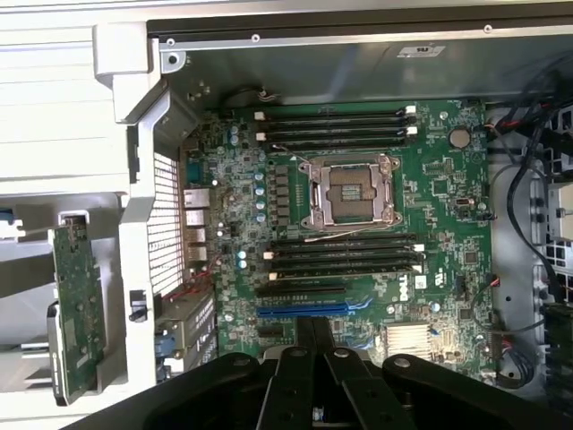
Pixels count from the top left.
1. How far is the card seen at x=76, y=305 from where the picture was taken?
about 12.5 in
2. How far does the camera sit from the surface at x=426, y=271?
about 14.2 in
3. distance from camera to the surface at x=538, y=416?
about 3.1 in
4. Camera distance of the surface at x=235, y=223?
about 13.8 in
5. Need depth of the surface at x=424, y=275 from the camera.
about 14.2 in
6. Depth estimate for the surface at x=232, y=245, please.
about 14.0 in
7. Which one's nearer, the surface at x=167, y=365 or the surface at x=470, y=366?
the surface at x=167, y=365
